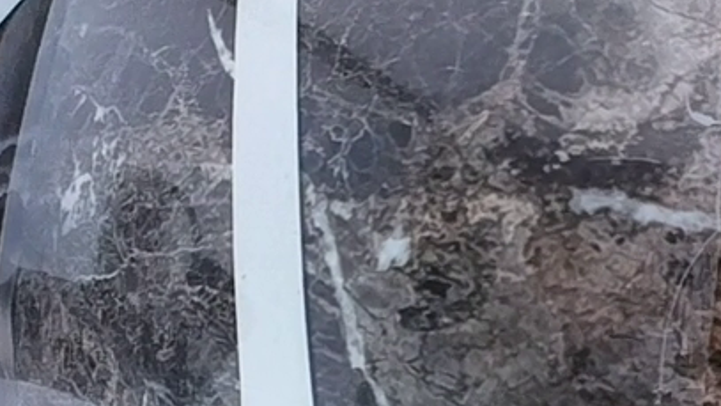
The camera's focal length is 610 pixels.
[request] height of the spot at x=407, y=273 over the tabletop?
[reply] ~0 mm
